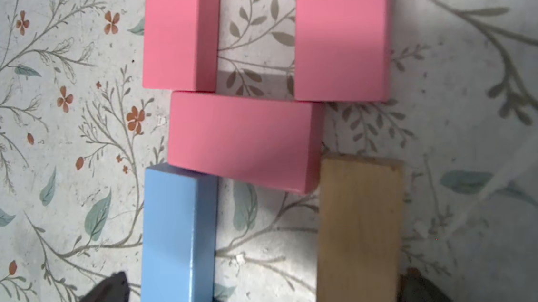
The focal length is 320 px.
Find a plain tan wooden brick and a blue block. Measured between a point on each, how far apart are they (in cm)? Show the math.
Plain tan wooden brick: pixel (359, 240), depth ≈ 9.9 cm
Blue block: pixel (182, 193), depth ≈ 12.8 cm
Difference in the image plane ≈ 6.3 cm
Depth difference = 12.8 - 9.9 = 2.9 cm
Straight-line distance = sqrt(difference in the image plane^2 + depth difference^2) = sqrt(6.3^2 + 2.9^2) = 6.9 cm
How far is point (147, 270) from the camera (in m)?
0.138
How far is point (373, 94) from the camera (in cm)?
9.5
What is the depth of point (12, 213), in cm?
21.2
